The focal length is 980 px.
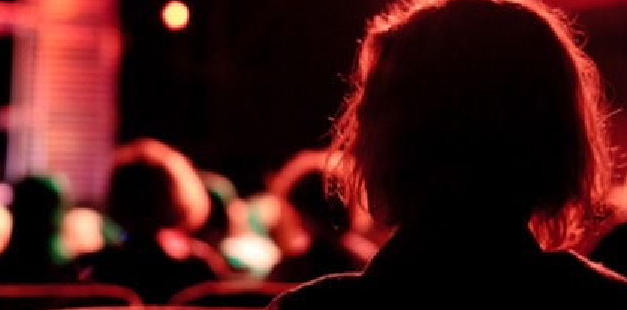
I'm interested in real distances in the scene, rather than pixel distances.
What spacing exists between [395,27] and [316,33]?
8.15 m

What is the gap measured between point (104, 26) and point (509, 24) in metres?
12.1

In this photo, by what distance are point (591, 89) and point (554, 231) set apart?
26cm

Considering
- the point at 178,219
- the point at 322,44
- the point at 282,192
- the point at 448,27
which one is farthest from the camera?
the point at 322,44

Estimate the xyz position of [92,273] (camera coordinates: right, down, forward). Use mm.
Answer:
(-847, 453, 3740)

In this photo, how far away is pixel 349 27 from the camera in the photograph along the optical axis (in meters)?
9.45

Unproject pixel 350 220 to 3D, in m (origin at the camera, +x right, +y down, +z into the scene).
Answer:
(0.16, 0.28, 4.26)

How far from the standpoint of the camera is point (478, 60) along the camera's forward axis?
4.32ft

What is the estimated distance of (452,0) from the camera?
1374 mm

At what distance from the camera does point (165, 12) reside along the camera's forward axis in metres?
10.3

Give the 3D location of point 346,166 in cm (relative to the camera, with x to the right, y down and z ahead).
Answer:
(5, 2, 150)

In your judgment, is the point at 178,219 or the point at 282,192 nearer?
the point at 178,219

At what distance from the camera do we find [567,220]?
59.5 inches

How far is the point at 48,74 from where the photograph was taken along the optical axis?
41.0ft

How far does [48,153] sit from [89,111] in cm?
74

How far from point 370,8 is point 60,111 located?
4.88 metres

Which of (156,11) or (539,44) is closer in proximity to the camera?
(539,44)

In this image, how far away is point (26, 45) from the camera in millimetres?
13571

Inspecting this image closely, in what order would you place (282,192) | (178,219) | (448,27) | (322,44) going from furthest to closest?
(322,44)
(282,192)
(178,219)
(448,27)

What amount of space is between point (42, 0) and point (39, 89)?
1187mm

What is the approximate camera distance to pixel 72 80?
1257cm

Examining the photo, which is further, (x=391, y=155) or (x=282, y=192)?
(x=282, y=192)

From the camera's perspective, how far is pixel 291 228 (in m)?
4.21
